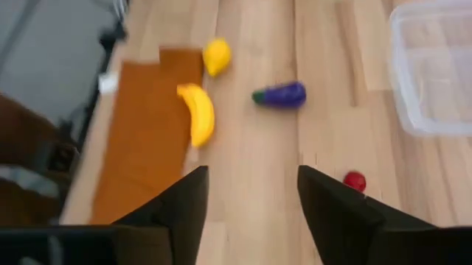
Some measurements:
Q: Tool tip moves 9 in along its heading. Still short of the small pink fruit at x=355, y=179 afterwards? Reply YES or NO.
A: NO
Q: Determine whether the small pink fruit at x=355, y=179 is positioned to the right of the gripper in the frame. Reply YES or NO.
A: YES
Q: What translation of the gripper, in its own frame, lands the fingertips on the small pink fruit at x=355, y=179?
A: 5.1 in to the right, 3.6 in down, 5.8 in forward
